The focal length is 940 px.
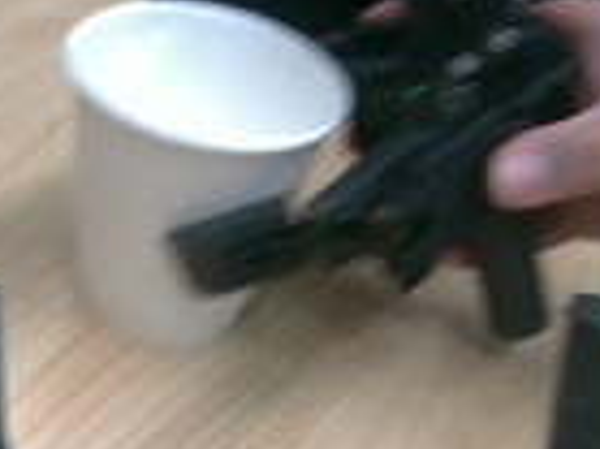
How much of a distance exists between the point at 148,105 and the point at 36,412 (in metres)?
0.119

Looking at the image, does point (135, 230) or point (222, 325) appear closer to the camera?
point (135, 230)

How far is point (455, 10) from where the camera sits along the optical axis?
11.14 inches

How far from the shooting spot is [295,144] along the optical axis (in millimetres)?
287

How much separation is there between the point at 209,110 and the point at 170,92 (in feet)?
0.051

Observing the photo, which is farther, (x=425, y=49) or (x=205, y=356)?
(x=205, y=356)

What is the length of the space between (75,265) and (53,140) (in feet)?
0.277

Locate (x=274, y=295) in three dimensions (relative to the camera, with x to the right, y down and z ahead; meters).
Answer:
(-0.011, 0.028, 0.366)

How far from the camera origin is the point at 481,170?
28.2 cm

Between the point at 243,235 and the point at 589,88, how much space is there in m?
0.114

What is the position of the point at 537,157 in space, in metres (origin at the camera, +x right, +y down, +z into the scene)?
(0.065, -0.018, 0.273)

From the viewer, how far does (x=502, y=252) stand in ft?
1.099

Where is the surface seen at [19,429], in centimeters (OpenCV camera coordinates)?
(-8.8, 6.4, 28.2)

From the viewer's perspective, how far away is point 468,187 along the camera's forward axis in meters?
0.280

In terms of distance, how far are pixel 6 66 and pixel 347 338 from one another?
0.219m

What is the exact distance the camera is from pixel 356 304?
37.5cm

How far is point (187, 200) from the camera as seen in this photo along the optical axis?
286mm

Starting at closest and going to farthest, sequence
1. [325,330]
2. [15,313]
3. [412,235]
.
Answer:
[412,235]
[15,313]
[325,330]

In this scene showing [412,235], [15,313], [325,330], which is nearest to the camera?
[412,235]

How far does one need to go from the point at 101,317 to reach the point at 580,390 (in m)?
0.254

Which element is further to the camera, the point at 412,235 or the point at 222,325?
the point at 222,325

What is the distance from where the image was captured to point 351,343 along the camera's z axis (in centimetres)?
35.6

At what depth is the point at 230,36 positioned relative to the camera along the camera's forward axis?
347 millimetres
